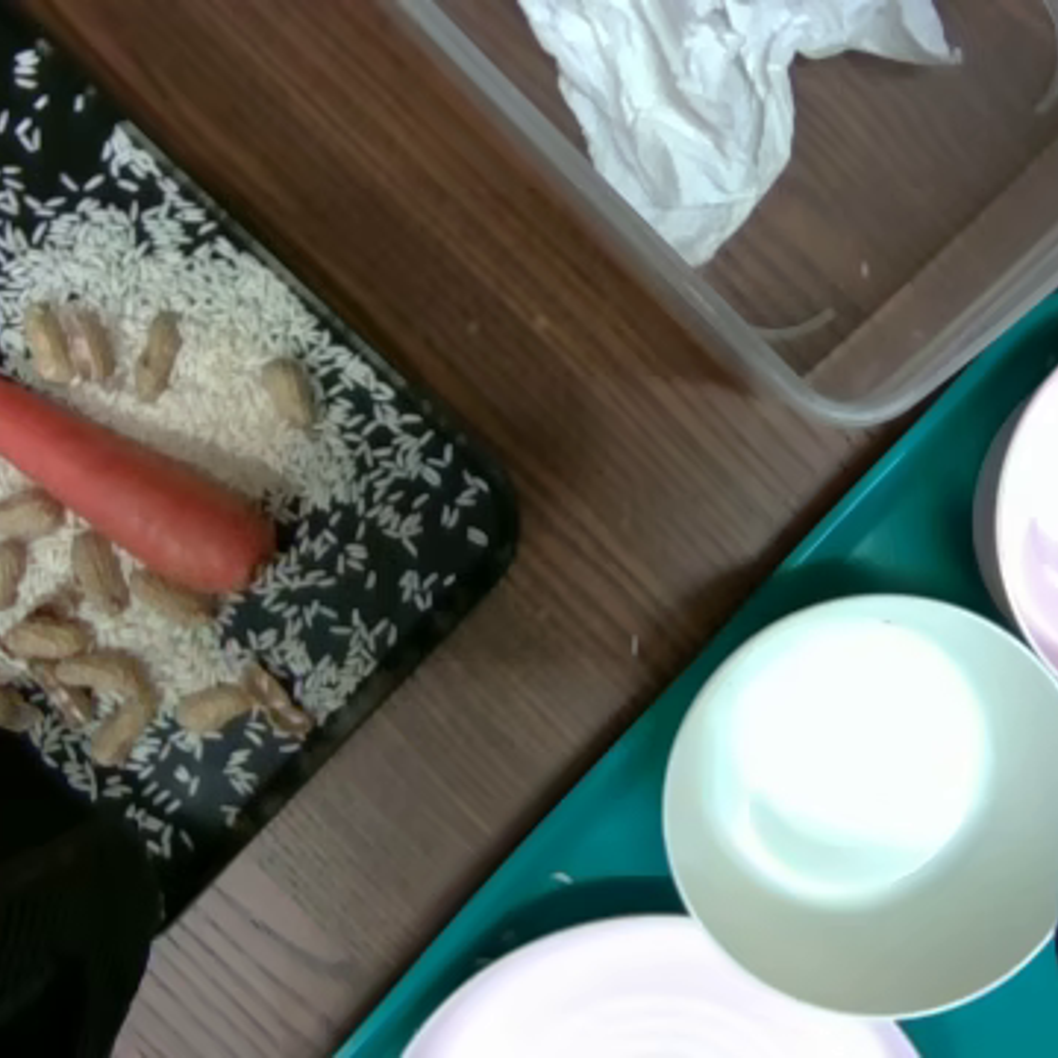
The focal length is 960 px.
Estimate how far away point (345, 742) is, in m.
0.306
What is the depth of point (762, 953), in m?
0.271
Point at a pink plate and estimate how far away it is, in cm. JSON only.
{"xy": [624, 988], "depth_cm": 30.6}
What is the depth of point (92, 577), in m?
0.292
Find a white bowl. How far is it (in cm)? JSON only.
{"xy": [880, 806], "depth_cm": 29.7}
